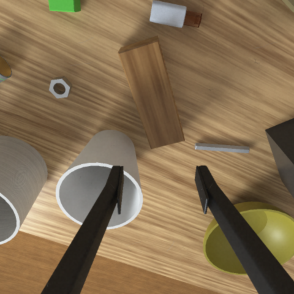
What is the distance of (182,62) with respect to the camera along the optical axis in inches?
10.37

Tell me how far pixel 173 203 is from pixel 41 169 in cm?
17.5

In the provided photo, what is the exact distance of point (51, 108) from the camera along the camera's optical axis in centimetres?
29.0

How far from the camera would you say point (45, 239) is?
171.5 centimetres

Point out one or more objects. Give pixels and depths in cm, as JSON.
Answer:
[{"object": "nut", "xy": [55, 89], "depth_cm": 27.3}, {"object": "cup", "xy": [94, 179], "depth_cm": 30.3}, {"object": "mug", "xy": [0, 174], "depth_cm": 25.8}, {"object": "plug", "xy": [174, 15], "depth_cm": 23.0}, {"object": "block", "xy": [152, 91], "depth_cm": 24.8}]

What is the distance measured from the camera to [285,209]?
359 mm

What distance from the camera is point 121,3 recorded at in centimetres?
23.8

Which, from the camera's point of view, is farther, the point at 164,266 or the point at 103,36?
the point at 164,266

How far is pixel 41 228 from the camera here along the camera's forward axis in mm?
385

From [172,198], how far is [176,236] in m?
0.07

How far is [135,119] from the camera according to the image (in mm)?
295

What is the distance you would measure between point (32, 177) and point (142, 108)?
14.8cm

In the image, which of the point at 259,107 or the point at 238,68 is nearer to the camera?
the point at 238,68

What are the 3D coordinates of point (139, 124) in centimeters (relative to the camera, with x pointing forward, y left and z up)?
(29.8, 0.8, 2.5)

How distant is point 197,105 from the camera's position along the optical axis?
286mm

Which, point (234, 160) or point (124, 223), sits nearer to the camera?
point (124, 223)

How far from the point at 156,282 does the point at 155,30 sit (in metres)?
2.01

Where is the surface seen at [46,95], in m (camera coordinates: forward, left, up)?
(0.283, 0.108, 0.055)
